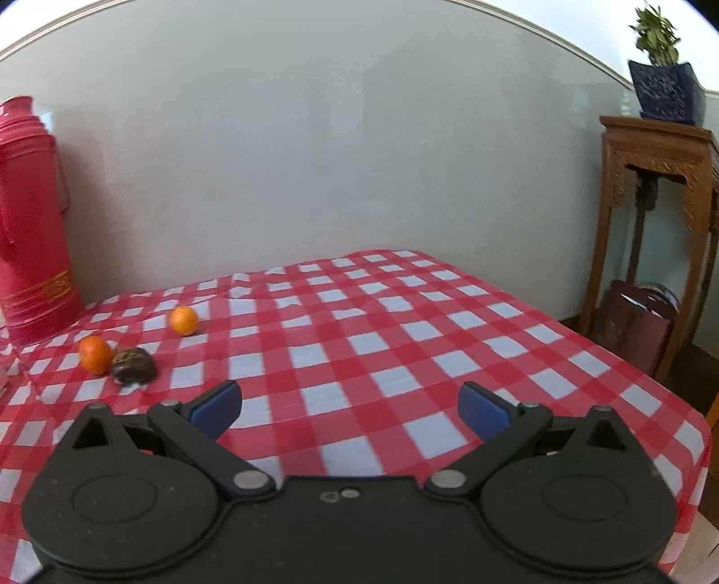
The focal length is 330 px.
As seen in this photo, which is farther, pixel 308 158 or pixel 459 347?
pixel 308 158

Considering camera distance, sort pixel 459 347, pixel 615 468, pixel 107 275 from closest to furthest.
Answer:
pixel 615 468 < pixel 459 347 < pixel 107 275

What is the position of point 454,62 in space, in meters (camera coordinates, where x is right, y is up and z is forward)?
(0.197, 0.466, 0.497)

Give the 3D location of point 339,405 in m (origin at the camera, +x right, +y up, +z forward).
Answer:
(-0.009, -0.071, 0.229)

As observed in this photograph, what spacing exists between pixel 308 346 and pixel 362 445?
0.431ft

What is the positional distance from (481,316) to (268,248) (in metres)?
0.351

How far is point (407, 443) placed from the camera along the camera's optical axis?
191 millimetres

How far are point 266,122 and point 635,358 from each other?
2.989 ft

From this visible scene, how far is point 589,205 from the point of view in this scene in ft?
2.417

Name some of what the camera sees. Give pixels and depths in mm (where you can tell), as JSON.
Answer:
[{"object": "red-and-white checked cloth", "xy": [404, 333], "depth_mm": 319}, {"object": "carved wooden stand", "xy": [651, 178]}, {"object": "potted plant", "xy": [665, 86]}]

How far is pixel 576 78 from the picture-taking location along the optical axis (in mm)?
580

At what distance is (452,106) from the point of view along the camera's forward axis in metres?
0.531

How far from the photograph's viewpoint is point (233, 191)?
0.480m

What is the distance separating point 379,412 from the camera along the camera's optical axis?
0.221 metres

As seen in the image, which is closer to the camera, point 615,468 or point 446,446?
point 615,468

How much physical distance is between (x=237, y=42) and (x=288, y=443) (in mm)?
558

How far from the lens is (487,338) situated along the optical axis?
0.298 metres

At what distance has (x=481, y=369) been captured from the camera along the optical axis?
25.4 centimetres
